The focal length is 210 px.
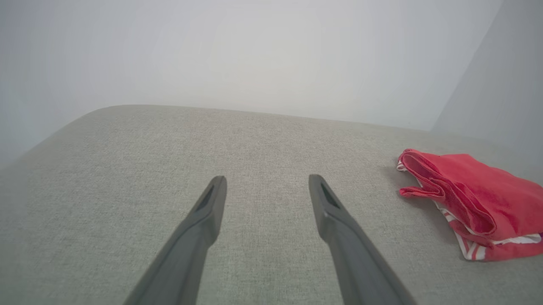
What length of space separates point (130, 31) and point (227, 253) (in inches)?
24.52

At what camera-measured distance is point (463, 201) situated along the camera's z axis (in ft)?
0.718

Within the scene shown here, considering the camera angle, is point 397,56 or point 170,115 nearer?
point 170,115

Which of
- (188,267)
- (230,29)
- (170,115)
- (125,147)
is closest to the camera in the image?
(188,267)

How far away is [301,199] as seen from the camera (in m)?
0.249

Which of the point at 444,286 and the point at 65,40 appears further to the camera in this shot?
the point at 65,40

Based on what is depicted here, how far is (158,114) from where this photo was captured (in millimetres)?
423

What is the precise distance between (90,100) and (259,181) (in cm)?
66.9

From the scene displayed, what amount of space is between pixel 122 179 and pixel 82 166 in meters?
0.069

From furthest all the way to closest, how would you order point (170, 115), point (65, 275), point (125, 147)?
point (170, 115) → point (125, 147) → point (65, 275)

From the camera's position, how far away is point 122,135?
337mm

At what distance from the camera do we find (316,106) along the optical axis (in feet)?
2.228

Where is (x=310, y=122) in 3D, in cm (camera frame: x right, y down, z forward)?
(8.6, -4.7, 44.5)

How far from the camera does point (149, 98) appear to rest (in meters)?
0.626

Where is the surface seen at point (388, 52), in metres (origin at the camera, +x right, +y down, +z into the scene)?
(0.352, -0.275, 0.607)

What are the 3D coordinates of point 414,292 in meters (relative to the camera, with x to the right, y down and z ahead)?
(0.131, 0.135, 0.180)

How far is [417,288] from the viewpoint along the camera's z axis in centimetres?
18.3

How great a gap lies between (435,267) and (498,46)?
32.62 inches

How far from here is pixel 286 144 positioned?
13.76 inches

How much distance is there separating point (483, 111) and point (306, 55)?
0.679 meters

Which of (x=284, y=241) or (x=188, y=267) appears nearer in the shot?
(x=188, y=267)

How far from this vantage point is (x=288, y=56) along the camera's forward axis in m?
0.595

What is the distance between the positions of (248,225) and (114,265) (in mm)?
120
